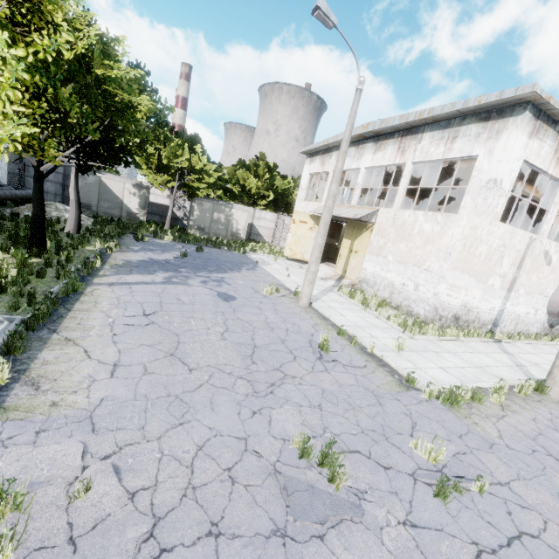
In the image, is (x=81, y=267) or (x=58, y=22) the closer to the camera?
(x=58, y=22)

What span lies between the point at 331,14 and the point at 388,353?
11200mm

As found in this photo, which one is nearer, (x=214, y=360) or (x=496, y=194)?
(x=214, y=360)

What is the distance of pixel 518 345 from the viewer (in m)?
13.9

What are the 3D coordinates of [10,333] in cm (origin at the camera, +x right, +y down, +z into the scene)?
(-512, 102, 531)

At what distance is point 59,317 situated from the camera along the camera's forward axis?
6629 mm

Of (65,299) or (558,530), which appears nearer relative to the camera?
(558,530)

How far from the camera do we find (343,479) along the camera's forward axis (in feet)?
12.5

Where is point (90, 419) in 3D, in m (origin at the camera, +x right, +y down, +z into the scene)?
(-2.76, 2.05, 4.08)

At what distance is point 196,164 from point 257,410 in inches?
879

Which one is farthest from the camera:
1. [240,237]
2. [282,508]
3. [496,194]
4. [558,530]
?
[240,237]

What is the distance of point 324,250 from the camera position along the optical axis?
101 feet

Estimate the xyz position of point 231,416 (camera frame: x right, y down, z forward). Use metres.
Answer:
(-0.83, 2.34, 4.79)

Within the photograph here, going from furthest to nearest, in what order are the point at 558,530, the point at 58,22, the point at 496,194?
1. the point at 496,194
2. the point at 58,22
3. the point at 558,530

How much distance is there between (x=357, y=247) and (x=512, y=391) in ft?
39.2

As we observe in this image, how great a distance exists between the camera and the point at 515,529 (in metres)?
3.93

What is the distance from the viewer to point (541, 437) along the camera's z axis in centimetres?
638

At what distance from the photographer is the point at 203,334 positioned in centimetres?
743

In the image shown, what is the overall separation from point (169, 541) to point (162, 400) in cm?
219

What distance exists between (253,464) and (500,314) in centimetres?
1560

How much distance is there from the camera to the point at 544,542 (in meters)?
3.83

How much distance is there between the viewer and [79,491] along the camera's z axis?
9.87 feet

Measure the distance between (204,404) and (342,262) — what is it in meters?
16.7
